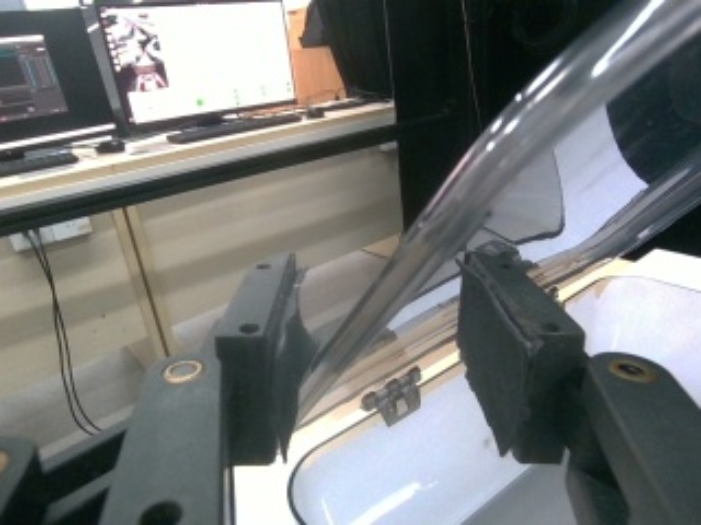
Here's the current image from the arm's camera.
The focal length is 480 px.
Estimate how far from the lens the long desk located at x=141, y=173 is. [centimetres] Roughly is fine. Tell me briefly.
The long desk located at x=141, y=173 lies at roughly 93 centimetres from the camera.
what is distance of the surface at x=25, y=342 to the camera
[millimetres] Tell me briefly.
The surface at x=25, y=342 appears at a camera distance of 1121 millimetres.
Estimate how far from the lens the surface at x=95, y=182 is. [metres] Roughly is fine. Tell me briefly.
Measured from the camera, the surface at x=95, y=182 is 0.91 metres away.
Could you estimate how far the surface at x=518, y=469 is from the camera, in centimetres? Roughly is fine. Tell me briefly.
Looking through the camera, the surface at x=518, y=469 is about 27 centimetres away.
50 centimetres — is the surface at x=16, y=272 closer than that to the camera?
No.
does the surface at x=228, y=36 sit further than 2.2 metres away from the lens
No.
